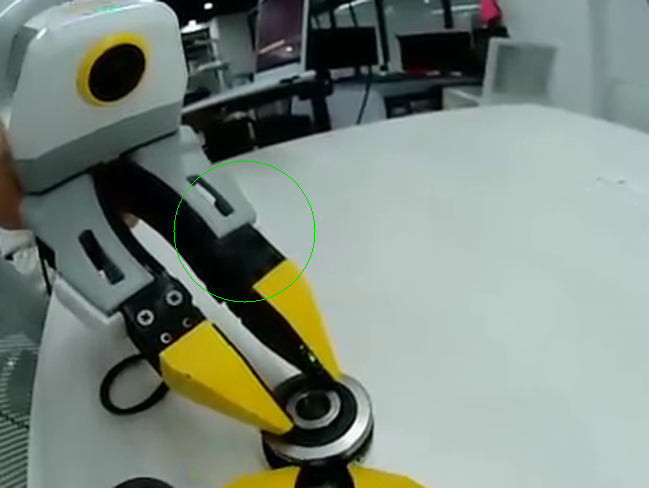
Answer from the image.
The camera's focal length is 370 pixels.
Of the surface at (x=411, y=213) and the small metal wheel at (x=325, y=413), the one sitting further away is the surface at (x=411, y=213).
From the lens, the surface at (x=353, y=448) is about 4 inches away.
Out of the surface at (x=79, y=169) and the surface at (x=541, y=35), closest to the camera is the surface at (x=79, y=169).
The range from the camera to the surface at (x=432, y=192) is 14 inches.
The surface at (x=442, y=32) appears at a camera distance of 103 inches.
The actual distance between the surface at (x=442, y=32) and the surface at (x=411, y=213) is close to 120 inches.
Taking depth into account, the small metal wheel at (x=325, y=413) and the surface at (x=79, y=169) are 5 inches apart.
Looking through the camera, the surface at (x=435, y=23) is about 120 inches away.
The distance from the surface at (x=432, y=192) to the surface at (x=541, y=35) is 87 inches.
